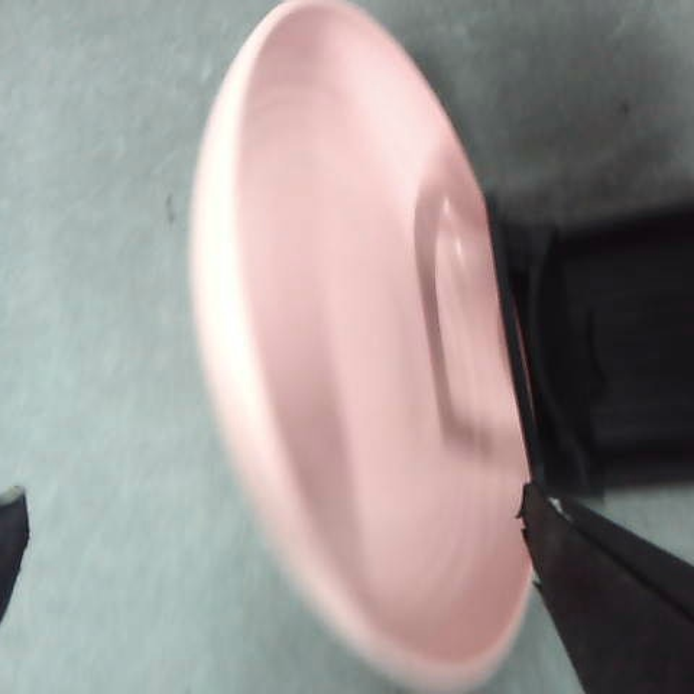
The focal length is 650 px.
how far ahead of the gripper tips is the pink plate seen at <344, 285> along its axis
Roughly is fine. ~13 cm
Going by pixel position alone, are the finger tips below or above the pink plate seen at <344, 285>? below
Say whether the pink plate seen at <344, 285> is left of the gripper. no
